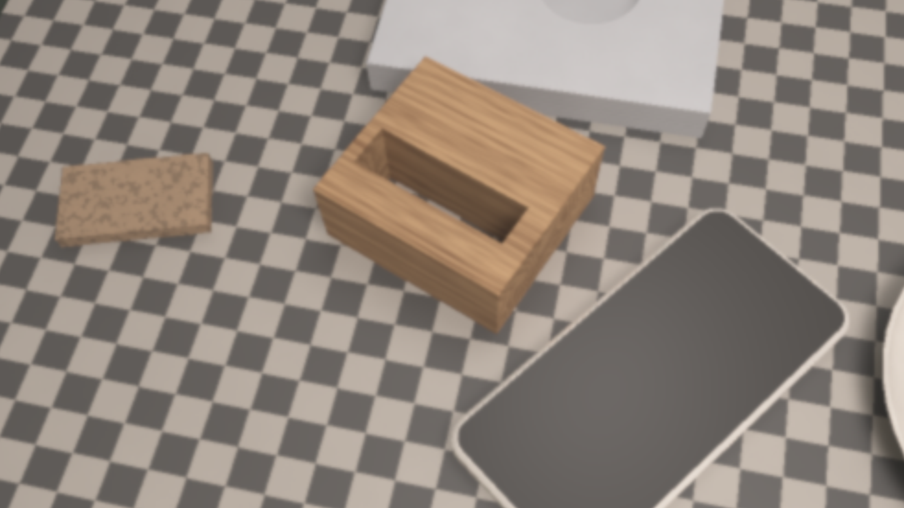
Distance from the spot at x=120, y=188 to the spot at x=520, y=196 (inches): 6.5
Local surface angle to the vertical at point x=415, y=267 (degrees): 0
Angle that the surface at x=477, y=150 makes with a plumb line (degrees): 90
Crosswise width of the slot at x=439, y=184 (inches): 0.7
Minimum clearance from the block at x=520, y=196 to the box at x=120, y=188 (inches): 1.9
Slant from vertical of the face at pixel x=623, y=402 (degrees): 90
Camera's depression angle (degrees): 61
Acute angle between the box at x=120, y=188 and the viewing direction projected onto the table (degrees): 88
